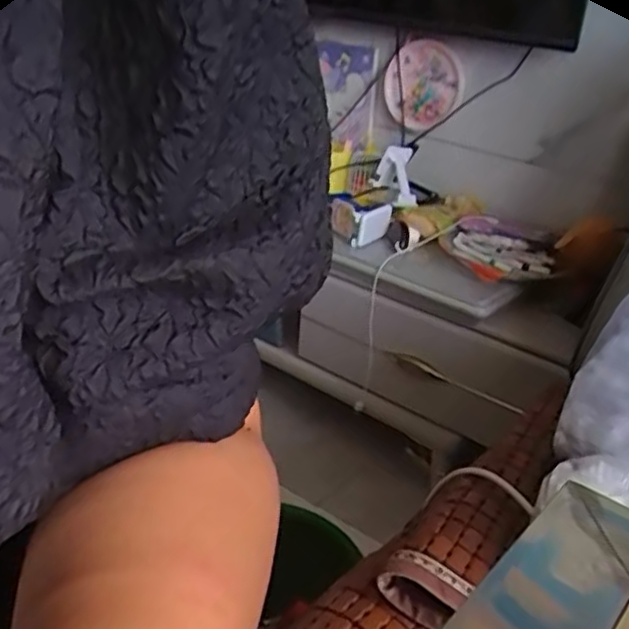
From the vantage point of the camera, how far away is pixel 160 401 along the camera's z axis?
230 millimetres

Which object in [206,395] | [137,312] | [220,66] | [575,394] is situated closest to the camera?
[220,66]

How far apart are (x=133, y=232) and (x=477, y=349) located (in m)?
1.103

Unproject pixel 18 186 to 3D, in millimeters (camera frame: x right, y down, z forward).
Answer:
(-66, -29, 152)

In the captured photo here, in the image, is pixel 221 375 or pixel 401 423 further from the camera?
pixel 401 423

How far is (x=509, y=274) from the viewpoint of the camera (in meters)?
1.260

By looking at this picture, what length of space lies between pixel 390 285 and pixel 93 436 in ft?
3.626

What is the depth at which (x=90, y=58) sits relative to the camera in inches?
7.34

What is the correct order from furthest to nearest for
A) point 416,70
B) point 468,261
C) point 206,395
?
point 416,70 → point 468,261 → point 206,395

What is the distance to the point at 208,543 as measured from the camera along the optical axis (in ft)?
0.689

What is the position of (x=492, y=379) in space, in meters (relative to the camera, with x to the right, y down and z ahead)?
(0.323, 0.118, 1.240)

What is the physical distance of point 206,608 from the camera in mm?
188

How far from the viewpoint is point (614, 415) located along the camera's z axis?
65.0cm

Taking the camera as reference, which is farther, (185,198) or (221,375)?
(221,375)

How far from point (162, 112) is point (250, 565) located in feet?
0.461

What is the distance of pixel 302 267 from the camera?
22.0 cm

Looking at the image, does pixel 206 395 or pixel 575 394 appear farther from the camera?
pixel 575 394

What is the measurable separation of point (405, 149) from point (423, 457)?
2.198 feet

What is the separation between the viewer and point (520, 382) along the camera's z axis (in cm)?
120.0

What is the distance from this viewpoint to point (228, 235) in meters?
0.202

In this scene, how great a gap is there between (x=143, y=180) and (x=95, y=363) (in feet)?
0.183

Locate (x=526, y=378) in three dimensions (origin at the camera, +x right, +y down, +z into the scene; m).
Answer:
(0.369, 0.112, 1.191)

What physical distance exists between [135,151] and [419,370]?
47.05 inches
